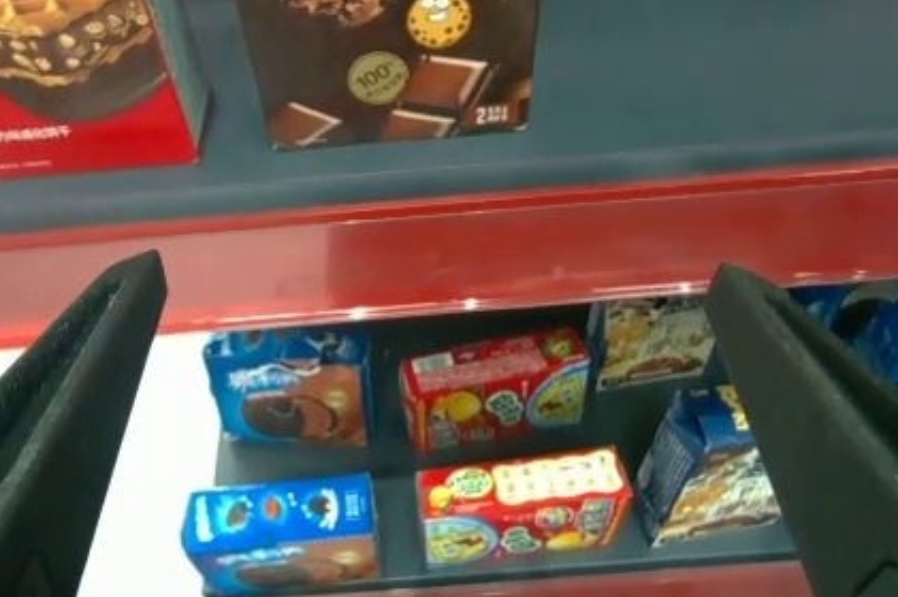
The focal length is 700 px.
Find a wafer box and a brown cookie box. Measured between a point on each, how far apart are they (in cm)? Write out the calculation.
Wafer box: pixel (18, 37), depth ≈ 18.6 cm
Brown cookie box: pixel (391, 26), depth ≈ 19.0 cm
Offset in the image plane ≈ 10.1 cm
Depth offset = 19.0 - 18.6 = 0.4 cm
Distance = √(offset in the image plane² + depth offset²) = √(10.1² + 0.4²) = 10.1 cm
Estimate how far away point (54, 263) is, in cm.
21.0
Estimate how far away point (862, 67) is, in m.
0.245
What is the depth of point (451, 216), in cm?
20.7
